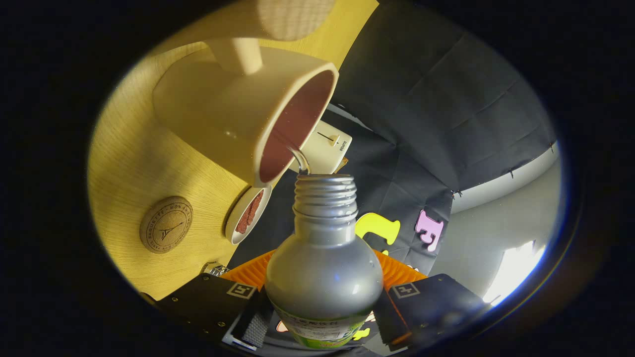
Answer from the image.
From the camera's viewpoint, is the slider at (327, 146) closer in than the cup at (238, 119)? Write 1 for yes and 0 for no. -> 0
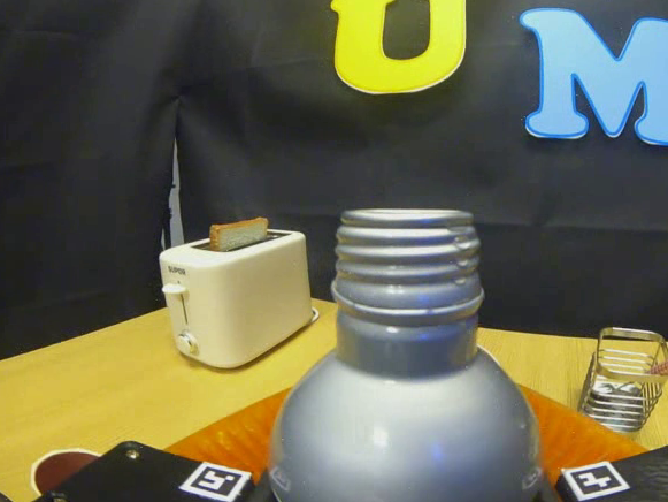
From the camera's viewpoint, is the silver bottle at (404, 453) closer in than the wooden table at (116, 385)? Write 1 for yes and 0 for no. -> 1
